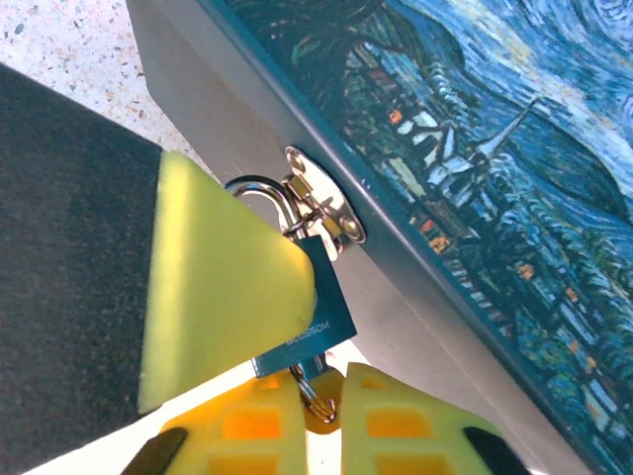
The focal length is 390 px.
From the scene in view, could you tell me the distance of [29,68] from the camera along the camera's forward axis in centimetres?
18.0

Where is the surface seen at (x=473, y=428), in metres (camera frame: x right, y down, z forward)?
(0.025, 0.031, 0.063)

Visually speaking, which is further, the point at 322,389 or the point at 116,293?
the point at 322,389

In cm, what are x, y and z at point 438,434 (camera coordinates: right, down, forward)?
(1.9, 3.1, 6.2)

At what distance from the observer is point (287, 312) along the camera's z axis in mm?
74

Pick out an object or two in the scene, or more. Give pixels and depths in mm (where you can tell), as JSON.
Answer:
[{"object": "painted box", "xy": [475, 148]}, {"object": "key", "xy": [310, 388], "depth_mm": 78}, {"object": "hasp", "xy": [326, 206], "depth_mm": 86}]

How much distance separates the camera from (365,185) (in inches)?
2.95

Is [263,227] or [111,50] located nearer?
[263,227]

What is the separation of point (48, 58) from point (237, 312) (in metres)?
0.192

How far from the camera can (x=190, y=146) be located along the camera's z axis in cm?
17.8

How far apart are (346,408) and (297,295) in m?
0.022

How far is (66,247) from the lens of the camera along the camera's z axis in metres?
0.047

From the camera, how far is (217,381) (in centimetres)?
17.4

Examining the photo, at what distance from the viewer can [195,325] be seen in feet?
0.176

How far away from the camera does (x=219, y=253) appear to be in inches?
2.34

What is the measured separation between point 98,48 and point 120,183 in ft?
0.565

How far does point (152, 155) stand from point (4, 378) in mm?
32

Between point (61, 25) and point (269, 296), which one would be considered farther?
point (61, 25)
